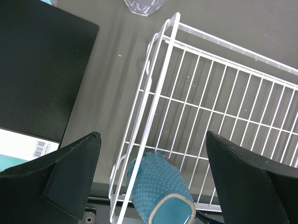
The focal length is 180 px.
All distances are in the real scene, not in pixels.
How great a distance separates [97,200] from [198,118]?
245mm

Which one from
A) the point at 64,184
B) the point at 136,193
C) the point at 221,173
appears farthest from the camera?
the point at 136,193

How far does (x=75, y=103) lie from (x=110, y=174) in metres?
0.139

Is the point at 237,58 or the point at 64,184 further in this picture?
the point at 237,58

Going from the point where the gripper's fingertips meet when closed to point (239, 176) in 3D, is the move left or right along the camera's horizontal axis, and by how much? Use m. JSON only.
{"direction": "right", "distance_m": 0.043}

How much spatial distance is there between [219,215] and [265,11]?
1.438ft

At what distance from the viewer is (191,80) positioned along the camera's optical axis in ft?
1.118

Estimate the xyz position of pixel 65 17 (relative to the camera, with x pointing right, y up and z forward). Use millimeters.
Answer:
(-133, 147, 278)

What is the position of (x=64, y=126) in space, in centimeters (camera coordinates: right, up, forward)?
(-14.0, -2.2, 28.9)

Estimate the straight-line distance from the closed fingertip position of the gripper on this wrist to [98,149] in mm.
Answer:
45

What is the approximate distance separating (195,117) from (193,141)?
0.047 metres

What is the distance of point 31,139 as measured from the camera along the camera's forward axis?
27.6 centimetres

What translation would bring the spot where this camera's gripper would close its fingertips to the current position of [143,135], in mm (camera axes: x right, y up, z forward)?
(-9, -5, 41)

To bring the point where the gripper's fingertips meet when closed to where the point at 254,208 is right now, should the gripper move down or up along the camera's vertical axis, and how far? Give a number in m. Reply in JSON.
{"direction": "down", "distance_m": 0.021}

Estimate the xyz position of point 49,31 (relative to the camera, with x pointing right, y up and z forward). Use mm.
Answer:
(-156, 122, 275)

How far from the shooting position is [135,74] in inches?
12.48

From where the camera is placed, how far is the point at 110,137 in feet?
1.049

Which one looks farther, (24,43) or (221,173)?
(24,43)

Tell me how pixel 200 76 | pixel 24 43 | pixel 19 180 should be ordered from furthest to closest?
pixel 200 76 → pixel 24 43 → pixel 19 180

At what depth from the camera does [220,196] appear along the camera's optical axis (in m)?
0.117

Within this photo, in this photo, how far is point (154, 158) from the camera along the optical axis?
0.888ft

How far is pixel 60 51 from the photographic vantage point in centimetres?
28.1

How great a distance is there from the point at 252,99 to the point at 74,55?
353 millimetres

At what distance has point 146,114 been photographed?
0.329m

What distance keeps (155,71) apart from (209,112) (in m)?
0.134

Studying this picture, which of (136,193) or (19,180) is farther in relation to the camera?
(136,193)

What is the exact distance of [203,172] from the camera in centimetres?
37.2
